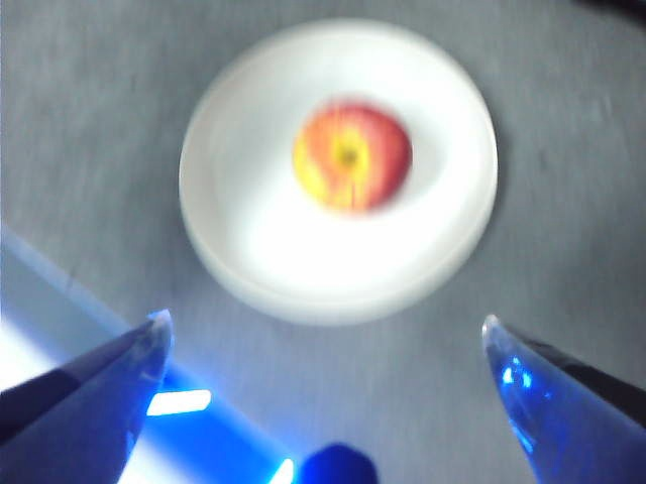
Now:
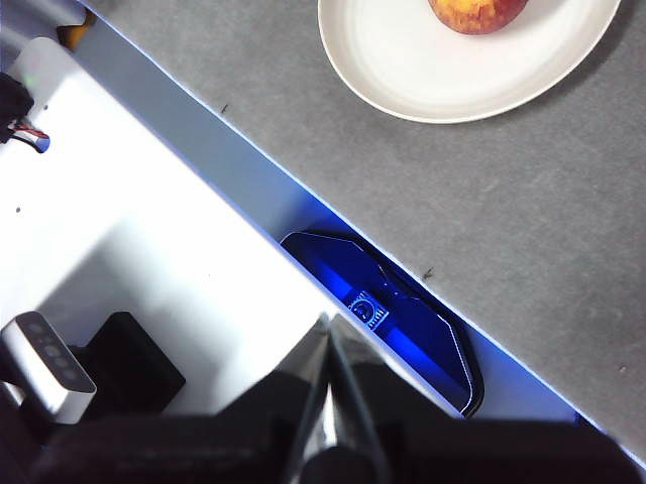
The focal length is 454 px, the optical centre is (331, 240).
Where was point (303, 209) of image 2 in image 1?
hidden
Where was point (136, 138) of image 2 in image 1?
out of view
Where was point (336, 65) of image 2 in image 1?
[204, 239]
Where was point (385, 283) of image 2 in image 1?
hidden
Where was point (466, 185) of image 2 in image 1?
[356, 377]
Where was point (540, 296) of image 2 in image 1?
out of view
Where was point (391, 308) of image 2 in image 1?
hidden
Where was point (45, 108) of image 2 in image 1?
out of view
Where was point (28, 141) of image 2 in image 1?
out of view
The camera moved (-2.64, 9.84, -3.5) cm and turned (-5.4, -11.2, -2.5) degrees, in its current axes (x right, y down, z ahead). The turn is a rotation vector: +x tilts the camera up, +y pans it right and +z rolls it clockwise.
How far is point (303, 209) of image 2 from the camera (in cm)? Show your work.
Match in image 1: hidden, so can't triangulate
Estimated depth ≈ 117.5 cm
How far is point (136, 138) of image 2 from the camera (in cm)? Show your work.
Match in image 1: out of view, so can't triangulate
Estimated depth ≈ 41.1 cm
